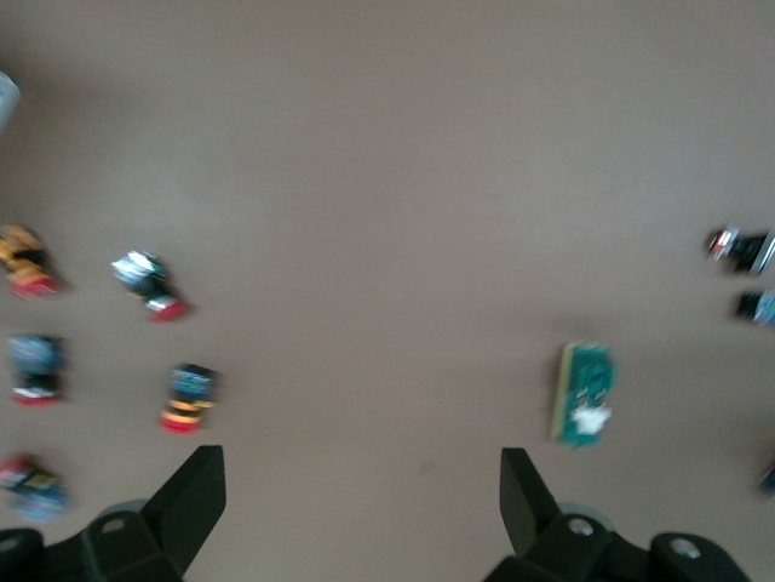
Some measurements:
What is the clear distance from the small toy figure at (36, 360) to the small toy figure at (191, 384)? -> 125 mm
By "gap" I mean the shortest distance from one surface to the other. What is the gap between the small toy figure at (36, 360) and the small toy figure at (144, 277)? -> 108 mm
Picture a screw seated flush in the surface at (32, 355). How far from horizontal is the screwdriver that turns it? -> 82°
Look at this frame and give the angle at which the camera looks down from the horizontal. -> 84°
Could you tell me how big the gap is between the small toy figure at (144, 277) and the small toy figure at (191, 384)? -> 52 mm
